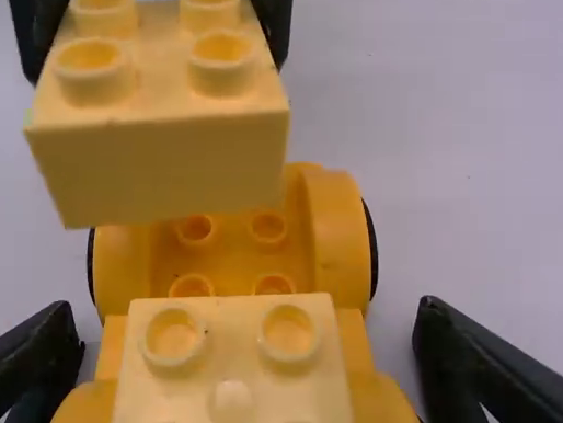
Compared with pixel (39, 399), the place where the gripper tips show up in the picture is higher.
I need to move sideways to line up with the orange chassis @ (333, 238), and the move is 17 millimeters to the right.
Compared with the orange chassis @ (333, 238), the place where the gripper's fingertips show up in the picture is lower.
